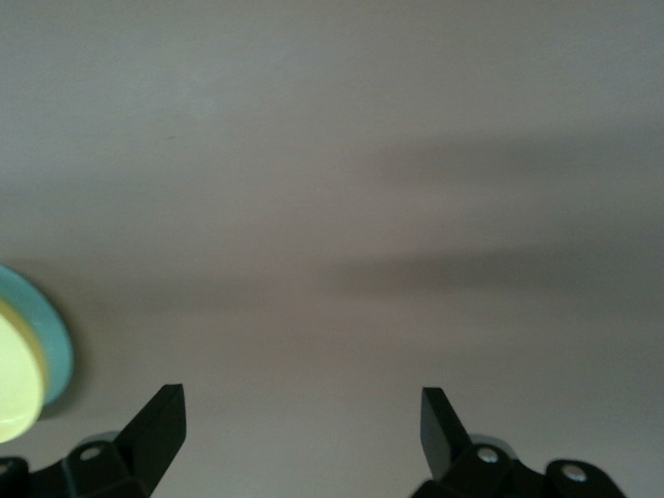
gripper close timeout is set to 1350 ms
Query: Depth estimate for the surface at (x=226, y=57), please. [metres] Return JSON.
Result: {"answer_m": 0.296}
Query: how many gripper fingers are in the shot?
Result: There are two gripper fingers.
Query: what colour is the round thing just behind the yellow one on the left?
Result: teal blue
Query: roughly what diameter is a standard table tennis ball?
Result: 40 mm
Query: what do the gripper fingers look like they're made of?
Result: black plastic, with metal screws
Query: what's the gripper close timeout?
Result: The gripper close timeout is 1350 ms.
